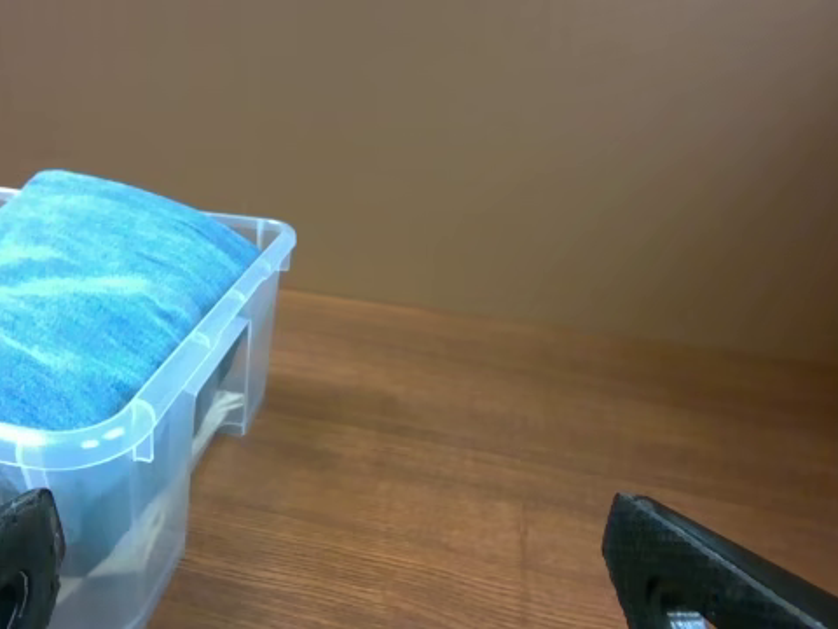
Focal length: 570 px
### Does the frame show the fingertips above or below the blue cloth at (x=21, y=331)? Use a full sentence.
In the frame, the fingertips are below the blue cloth at (x=21, y=331).

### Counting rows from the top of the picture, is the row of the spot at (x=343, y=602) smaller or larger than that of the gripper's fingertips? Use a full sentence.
The row number is larger for the spot at (x=343, y=602).

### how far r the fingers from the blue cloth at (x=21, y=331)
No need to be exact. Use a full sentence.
From the fingertips, the distance to the blue cloth at (x=21, y=331) comes to 10 inches.

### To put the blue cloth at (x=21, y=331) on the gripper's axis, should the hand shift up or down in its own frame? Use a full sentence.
In the end effector's frame, the vertical direction toward the blue cloth at (x=21, y=331) is down.

